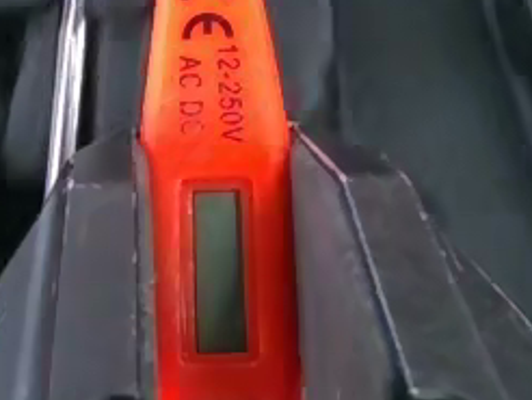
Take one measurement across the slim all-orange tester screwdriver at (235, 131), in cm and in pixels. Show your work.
True span ≈ 1.6 cm
Edges: (139, 137), (290, 128)
Span in pixels = √((290 - 139)² + (137 - 128)²) = 151 px
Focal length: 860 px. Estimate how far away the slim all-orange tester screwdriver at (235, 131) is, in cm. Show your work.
Depth = focal length · true span / span in pixels = 860 · 1.6 / 151 = 9.1 cm
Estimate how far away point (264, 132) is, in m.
0.09
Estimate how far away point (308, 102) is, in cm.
13.9
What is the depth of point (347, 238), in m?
0.07
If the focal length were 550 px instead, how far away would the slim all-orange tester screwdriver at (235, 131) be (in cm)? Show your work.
Depth = focal length · true span / span in pixels = 550 · 1.6 / 151 = 5.8 cm
